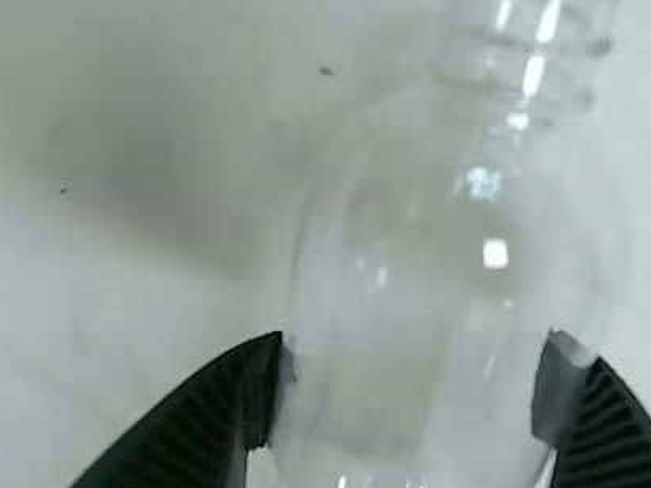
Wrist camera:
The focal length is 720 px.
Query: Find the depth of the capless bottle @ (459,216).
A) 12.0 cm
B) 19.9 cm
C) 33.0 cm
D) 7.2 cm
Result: A
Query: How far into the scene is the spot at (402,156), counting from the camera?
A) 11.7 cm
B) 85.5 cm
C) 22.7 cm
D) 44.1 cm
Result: A
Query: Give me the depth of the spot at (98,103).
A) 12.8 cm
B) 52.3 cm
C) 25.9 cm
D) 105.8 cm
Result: A
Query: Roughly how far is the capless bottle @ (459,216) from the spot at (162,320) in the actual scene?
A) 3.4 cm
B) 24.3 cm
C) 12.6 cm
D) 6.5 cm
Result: D
